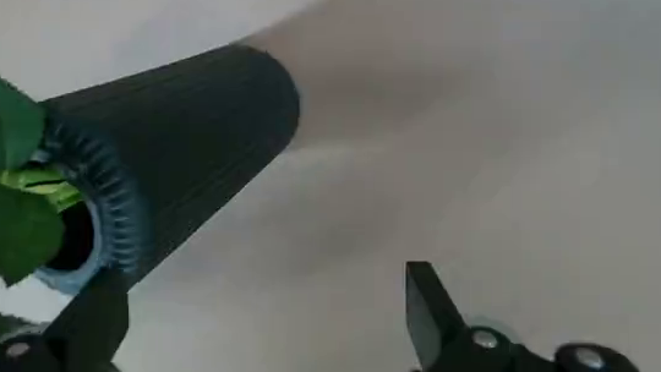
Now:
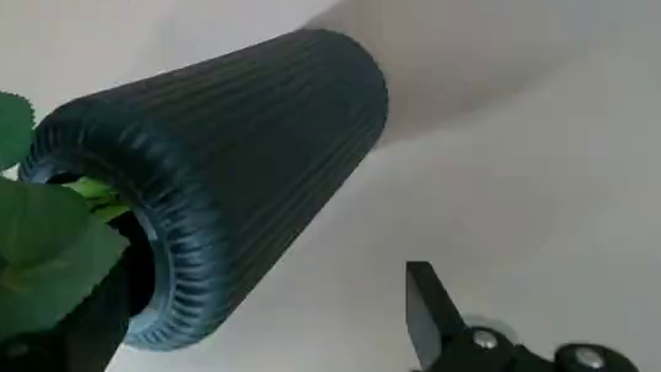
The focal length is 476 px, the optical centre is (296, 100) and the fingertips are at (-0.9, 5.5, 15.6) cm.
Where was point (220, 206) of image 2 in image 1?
[149, 195]
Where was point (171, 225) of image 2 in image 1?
[111, 208]
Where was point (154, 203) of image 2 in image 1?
[100, 191]
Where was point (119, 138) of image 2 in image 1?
[77, 141]
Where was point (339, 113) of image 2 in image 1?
[253, 124]
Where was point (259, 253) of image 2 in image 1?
[174, 232]
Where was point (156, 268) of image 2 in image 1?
[94, 238]
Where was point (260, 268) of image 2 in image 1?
[173, 243]
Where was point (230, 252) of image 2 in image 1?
[152, 230]
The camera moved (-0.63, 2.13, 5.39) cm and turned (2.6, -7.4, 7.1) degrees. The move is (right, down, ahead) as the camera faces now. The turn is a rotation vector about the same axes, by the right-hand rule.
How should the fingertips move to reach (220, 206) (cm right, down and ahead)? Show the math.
In image 1: (149, 195)
Lens distortion: small
Without the rotation = (149, 195) rotated by (-2.6, 7.4, -7.1) degrees = (227, 228)
Parallax in y = 228 - 206 = 22 px
Pixels from centre = 228 - 100 = 128 px
Depth = (focal length × move down - pixels from centre × move ahead) / parallax = (476 × 2.13 - 128 × 5.39) / 22 = (1013.88 - 689.92) / 22 = 323.96 / 22 = 14.7 cm
Right of the camera = (x - centre x) × depth / focal length = (220 - 296) × 14.7 / 476 = -2.3 cm
Down from the camera = (y - centre y) × depth / focal length = (206 - 100) × 14.7 / 476 = 3.3 cm
From the fingertips = (right, down, depth) - fingertips = (-2.3, 3.3, 14.7) - (-0.9, 5.5, 15.6) = (-1.4, -2.2, -0.9) cm
Would closing now pinch that exact spot? no
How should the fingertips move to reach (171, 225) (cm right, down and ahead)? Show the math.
In image 1: (111, 208)
Lens distortion: small, but the shift is too small to rely on once the turn is undone
Depth by eye ≈ 13.7 cm
Right of the camera = (x - centre x) × depth / focal length = (171 - 296) × 13.7 / 476 = -3.6 cm
Down from the camera = (y - centre y) × depth / focal length = (225 - 100) × 13.7 / 476 = 3.6 cm
From the fingertips = (right, down, depth) - fingertips = (-3.6, 3.6, 13.7) - (-0.9, 5.5, 15.6) = (-2.7, -1.9, -1.9) cm
Would closing now pinch that exact spot? no
